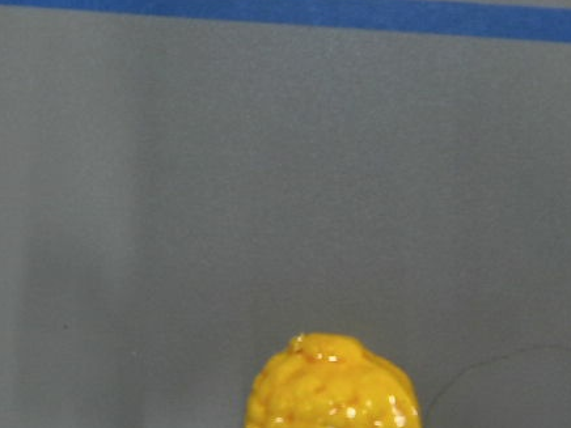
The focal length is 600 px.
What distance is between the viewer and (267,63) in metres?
0.18

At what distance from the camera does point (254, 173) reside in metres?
0.18

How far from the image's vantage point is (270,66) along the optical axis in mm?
181

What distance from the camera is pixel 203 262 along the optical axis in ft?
0.59

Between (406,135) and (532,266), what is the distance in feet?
0.17

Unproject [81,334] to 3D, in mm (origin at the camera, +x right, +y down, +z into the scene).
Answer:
(-61, 36, 180)

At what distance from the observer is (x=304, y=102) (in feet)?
0.59

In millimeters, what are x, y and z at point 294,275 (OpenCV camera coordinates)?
(2, 18, 180)

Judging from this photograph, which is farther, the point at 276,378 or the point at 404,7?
the point at 404,7

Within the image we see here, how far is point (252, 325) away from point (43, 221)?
0.231 ft

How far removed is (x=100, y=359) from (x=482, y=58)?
0.474ft

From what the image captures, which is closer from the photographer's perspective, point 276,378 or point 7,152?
point 276,378

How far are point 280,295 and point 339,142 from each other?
0.05m

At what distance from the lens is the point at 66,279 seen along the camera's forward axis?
0.18m

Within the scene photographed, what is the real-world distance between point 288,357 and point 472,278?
62 millimetres

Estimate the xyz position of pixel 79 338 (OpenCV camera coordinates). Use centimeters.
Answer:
(-6.2, 3.7, 18.0)

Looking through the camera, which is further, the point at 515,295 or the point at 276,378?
the point at 515,295

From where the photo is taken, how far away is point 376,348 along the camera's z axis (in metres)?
0.18

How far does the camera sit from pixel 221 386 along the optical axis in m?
0.18

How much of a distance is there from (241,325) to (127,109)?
0.242ft

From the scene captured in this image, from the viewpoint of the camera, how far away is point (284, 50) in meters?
0.18
